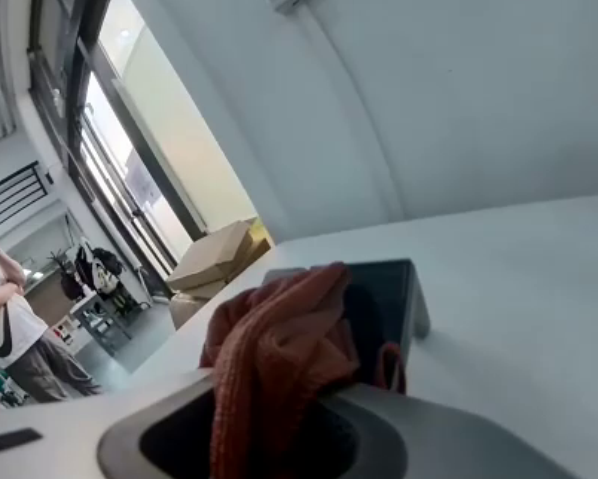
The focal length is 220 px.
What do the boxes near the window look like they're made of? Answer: They look like they are made of cardboard.
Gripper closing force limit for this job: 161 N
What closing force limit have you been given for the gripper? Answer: The gripper's closing force limit is 161 N.
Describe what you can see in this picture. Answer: A reddish-brown cloth hangs over the gripper and a dark box-like object on a white surface, with a person, cardboard boxes and tall windows in the room behind.
What's the depth of point (82,89) in this frame (centimeters)? Leave out the unit. Answer: 116.0
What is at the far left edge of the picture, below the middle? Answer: A person, partly in view
In this image, which is closer: point (243,115) or the cloth at (269,372)? Answer: cloth at (269,372)
